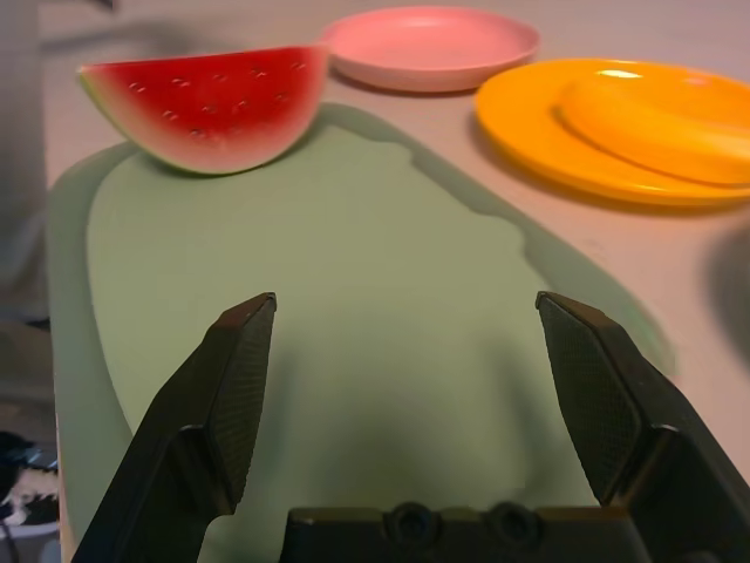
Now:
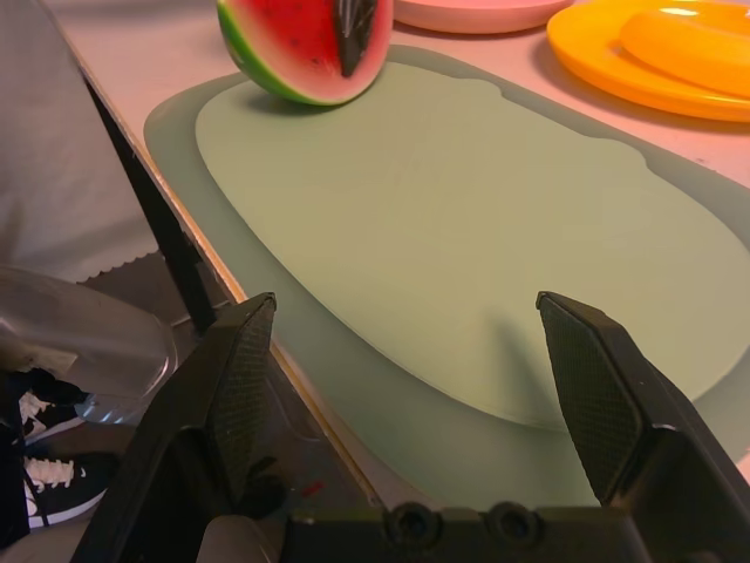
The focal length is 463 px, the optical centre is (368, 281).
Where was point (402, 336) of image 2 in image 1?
hidden
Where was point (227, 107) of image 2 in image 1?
[140, 167]
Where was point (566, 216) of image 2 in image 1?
[415, 305]
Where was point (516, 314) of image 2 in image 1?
[309, 420]
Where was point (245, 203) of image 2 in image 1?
[105, 272]
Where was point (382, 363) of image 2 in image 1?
hidden
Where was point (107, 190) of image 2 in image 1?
hidden
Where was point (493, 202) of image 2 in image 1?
[347, 284]
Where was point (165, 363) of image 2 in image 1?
hidden
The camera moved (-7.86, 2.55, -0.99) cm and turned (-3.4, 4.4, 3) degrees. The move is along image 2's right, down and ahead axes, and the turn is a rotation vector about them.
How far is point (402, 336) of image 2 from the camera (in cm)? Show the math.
Same point in image 1: hidden, so can't triangulate
Estimated depth ≈ 15.2 cm
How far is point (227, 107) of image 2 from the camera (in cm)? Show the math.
Same point in image 1: (140, 167)
Lens distortion: small
Without the rotation = (140, 167) rotated by (3.4, -4.4, -3) degrees = (83, 146)
Parallax in x = 83 - 227 = -144 px
Pixels from centre = 83 - 368 = -285 px
Depth = (focal length * move right - pixels from centre * move ahead) / parallax = (463 * (-7.86) - (-285) * (-0.99)) / (-144) = (-3639.18 - 282.15) / (-144) = -3921.33 / (-144) = 27.2 cm
